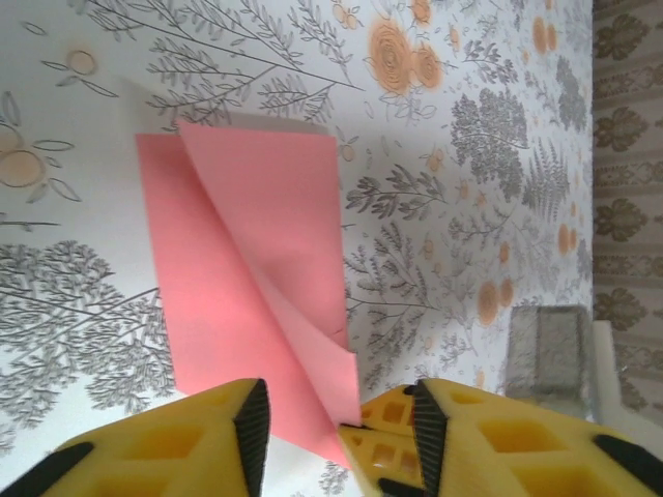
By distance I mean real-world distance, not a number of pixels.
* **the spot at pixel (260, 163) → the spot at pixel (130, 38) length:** 6.9 cm
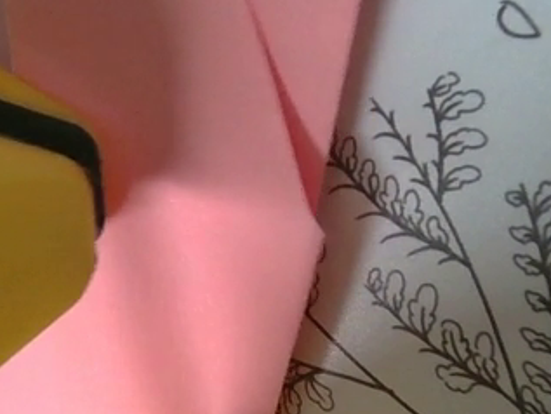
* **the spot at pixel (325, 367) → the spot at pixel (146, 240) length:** 2.9 cm
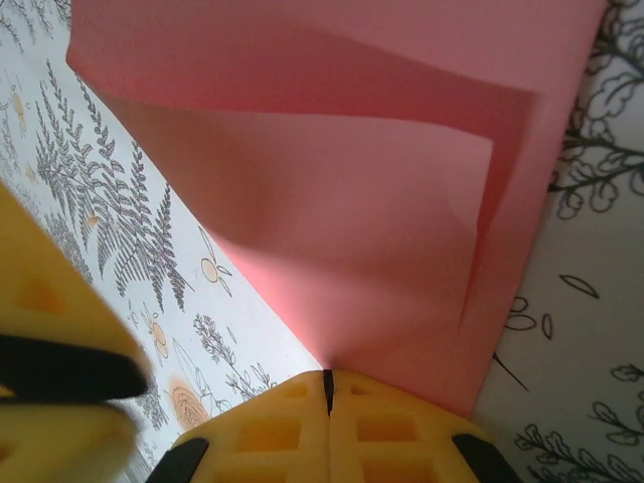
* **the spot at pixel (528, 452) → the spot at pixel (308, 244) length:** 5.3 cm
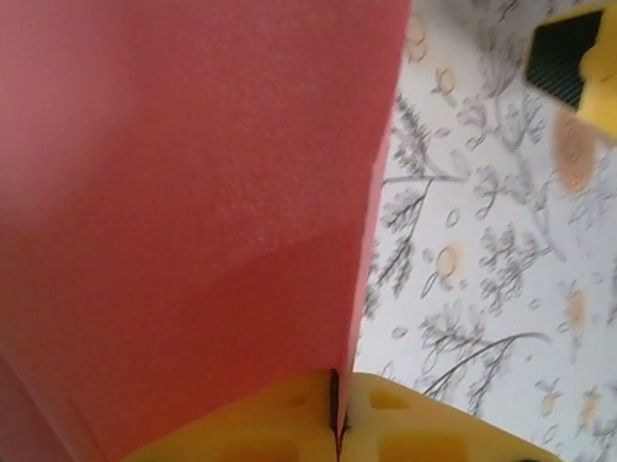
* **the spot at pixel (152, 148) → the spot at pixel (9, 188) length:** 2.5 cm
